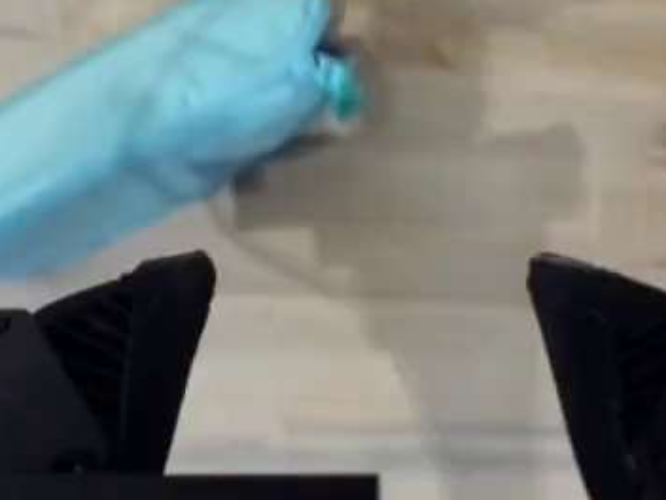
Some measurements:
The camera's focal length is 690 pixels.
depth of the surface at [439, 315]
0.412 metres

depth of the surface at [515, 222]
0.398 metres

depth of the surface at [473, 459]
0.440 metres

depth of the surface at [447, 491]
0.445 metres

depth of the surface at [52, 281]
0.395 metres

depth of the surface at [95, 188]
0.301 metres

